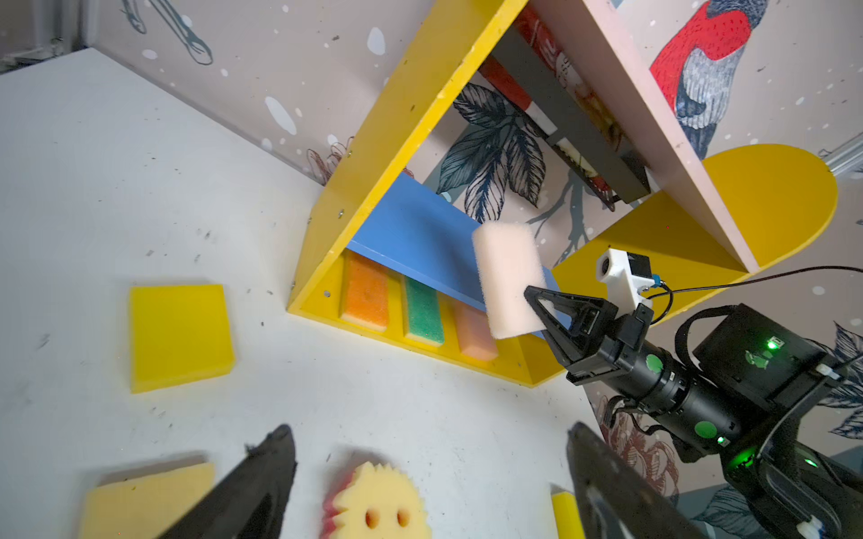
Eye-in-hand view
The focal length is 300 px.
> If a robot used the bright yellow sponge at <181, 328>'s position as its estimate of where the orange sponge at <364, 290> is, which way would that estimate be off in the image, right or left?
Left.
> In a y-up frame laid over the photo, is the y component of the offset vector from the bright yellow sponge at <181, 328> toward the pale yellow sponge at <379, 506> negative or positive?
Negative.
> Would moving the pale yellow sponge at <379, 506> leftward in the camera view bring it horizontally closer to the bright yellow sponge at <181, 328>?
Yes.
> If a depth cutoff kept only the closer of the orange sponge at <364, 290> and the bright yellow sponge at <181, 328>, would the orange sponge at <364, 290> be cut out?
Yes.
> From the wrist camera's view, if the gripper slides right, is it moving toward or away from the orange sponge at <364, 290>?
Away from.
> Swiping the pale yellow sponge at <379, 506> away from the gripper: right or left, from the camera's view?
Left.
